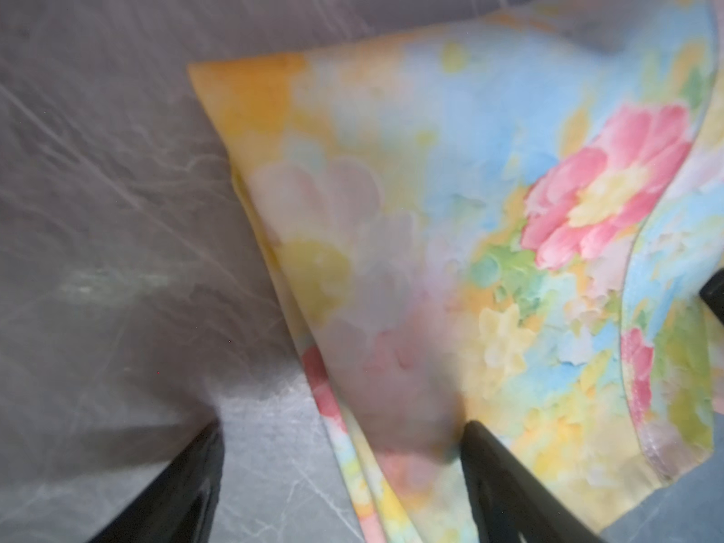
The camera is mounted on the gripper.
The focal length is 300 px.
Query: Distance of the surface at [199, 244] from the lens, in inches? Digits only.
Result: 3.1
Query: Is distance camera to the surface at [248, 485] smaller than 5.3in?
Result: yes
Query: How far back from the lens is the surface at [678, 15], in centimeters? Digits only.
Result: 6.7
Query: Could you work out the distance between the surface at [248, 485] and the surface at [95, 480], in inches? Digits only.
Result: 1.8
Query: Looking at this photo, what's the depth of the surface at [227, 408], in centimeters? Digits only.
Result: 9.4
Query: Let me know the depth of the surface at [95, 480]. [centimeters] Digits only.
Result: 8.5
